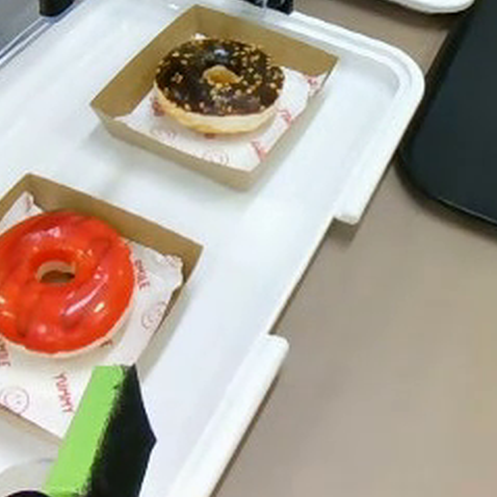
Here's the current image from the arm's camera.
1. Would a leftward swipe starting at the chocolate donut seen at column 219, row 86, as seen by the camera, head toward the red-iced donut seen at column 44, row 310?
yes
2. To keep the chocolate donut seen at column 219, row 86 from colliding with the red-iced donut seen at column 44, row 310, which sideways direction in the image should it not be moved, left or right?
left
